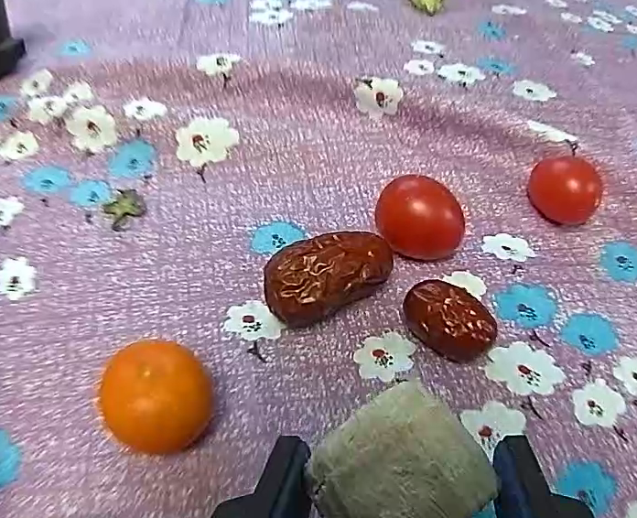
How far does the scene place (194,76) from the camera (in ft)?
0.883

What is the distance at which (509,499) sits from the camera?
3.67 inches

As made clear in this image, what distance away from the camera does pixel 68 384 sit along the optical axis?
0.554 ft

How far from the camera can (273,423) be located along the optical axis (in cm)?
16.4

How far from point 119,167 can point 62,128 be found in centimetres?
4.2

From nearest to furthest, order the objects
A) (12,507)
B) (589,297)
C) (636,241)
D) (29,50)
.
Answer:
(12,507)
(589,297)
(636,241)
(29,50)

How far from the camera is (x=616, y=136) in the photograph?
0.279 m

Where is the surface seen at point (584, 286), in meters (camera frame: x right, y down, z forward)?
(0.103, 0.010, 0.204)

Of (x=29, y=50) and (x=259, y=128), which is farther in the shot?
(x=29, y=50)

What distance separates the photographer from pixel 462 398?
17.1 centimetres

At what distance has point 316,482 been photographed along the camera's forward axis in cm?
10.5

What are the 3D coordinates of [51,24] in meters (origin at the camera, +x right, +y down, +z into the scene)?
(-0.192, -0.166, 0.343)

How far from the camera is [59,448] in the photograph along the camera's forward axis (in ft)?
0.504

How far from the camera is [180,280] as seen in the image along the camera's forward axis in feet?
0.654

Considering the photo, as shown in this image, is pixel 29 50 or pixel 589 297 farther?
pixel 29 50

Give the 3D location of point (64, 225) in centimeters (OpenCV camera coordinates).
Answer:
(-10.5, -1.5, 21.6)

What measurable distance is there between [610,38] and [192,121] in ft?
1.089

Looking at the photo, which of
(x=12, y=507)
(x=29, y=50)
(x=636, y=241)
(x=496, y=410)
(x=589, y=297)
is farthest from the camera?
(x=29, y=50)

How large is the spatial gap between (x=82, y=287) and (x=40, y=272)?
2.2 centimetres

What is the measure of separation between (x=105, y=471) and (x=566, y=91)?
308 millimetres

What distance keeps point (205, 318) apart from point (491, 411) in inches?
3.89

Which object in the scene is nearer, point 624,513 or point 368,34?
point 624,513

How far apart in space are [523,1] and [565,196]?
0.908ft
